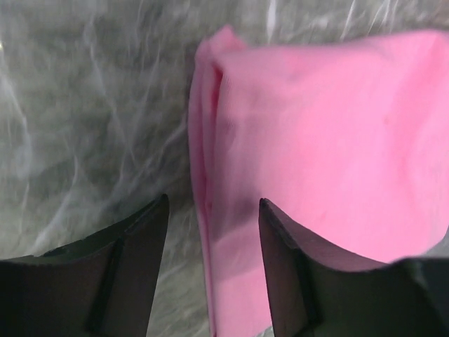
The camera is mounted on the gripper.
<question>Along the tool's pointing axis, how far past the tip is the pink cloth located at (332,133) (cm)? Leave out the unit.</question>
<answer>5.1</answer>
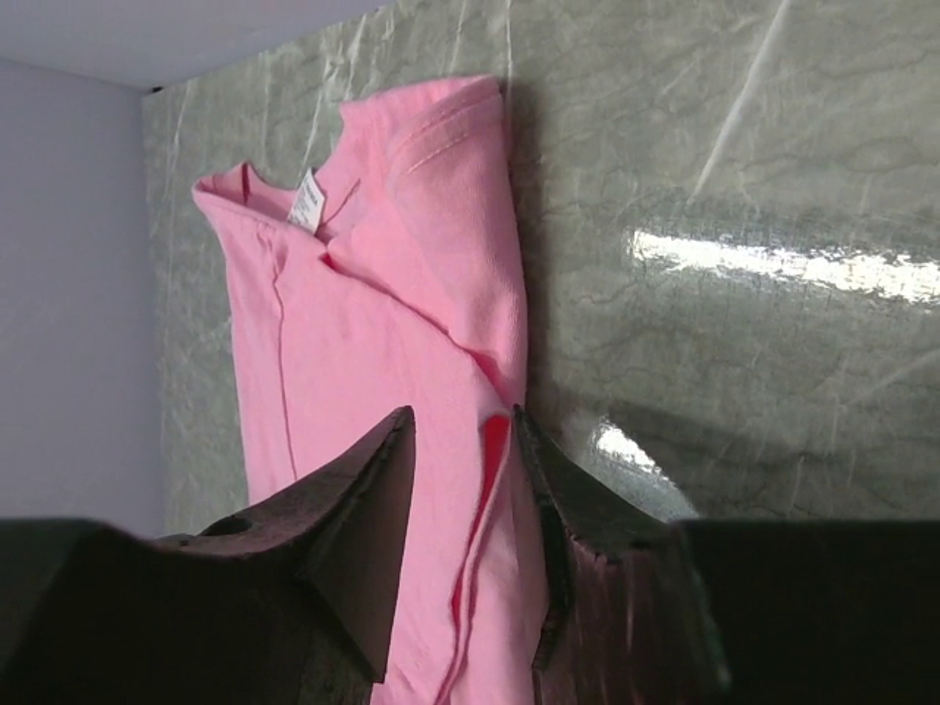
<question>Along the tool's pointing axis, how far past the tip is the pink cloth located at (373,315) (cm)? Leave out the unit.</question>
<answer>7.2</answer>
